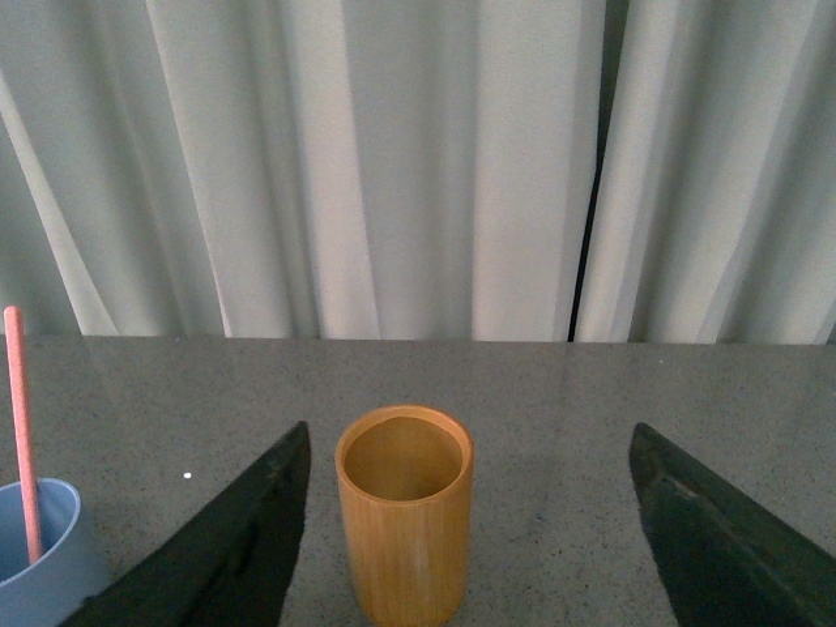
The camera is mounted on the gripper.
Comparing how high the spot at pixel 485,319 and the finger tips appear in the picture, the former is higher.
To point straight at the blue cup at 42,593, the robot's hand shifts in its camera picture down.
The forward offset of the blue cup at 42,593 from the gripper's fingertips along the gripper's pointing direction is 0.09 meters.
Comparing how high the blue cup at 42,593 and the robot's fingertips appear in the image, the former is lower.
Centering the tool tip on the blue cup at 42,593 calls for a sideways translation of 0.21 meters to the left.
